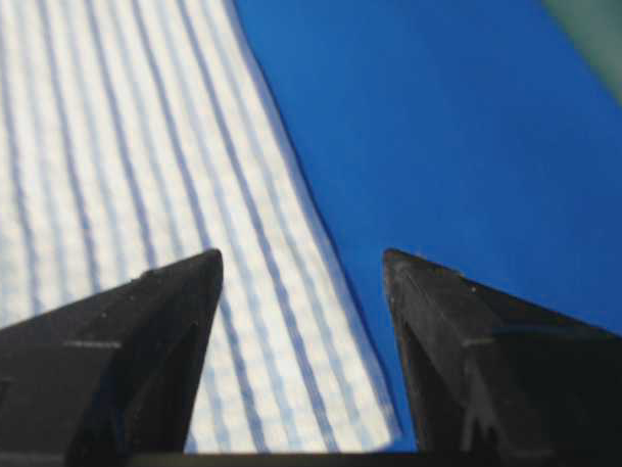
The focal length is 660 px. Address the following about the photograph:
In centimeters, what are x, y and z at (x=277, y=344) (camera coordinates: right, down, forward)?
(-1.5, 5.0, 29.7)

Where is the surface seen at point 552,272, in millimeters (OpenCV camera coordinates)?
(116, 19, 321)

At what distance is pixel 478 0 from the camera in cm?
43.3

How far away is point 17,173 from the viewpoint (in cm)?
34.4

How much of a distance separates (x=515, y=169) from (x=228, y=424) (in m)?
0.20

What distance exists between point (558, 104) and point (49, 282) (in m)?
0.29

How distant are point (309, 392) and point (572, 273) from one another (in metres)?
0.14

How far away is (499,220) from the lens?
0.34m

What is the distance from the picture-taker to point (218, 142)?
1.181ft

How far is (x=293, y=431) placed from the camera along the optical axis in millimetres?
277

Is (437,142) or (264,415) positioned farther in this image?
(437,142)

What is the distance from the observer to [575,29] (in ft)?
1.35

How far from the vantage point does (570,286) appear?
317mm

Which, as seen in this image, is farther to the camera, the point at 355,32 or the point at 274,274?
the point at 355,32

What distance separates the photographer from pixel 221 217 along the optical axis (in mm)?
334

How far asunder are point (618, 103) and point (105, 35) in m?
0.31

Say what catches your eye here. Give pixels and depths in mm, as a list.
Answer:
- towel (108, 136): 360 mm
